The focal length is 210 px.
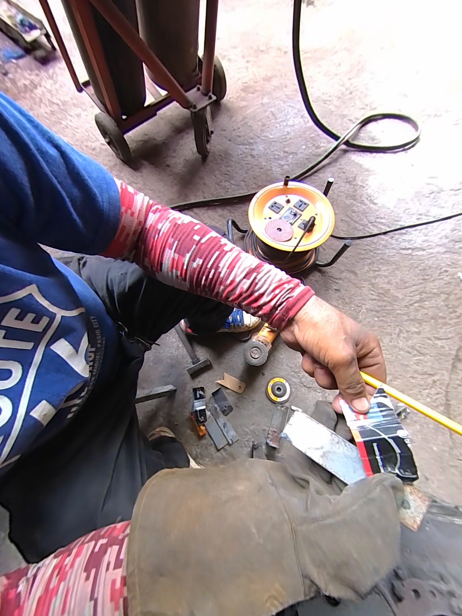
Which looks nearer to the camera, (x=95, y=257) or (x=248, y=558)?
(x=248, y=558)

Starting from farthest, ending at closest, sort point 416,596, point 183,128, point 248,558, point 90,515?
point 183,128
point 416,596
point 90,515
point 248,558

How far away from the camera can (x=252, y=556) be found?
0.167 metres

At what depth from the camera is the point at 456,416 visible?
2.254 ft

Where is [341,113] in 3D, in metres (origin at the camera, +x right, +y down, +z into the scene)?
(0.637, -1.126, 1.208)

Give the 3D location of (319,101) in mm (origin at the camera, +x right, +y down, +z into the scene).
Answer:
(533, -1248, 1258)

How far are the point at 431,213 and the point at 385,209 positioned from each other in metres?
0.199

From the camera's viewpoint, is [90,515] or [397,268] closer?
[90,515]

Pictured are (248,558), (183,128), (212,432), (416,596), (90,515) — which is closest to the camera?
(248,558)

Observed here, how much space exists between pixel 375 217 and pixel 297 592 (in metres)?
1.173

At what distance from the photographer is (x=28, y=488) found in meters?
0.273

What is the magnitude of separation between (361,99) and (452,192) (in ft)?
2.732

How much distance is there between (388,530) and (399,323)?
81.1 centimetres

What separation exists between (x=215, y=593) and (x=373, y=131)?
1.702 metres

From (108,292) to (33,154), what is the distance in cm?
23.5

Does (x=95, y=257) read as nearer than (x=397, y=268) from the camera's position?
Yes

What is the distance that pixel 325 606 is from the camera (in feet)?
0.950

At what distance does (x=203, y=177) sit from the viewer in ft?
3.494

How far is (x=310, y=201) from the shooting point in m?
0.735

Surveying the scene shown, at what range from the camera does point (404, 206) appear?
0.960m

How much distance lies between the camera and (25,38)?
1469 millimetres

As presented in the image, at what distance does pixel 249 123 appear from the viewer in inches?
48.90

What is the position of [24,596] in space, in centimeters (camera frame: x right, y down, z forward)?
(-17.6, 24.6, 17.8)
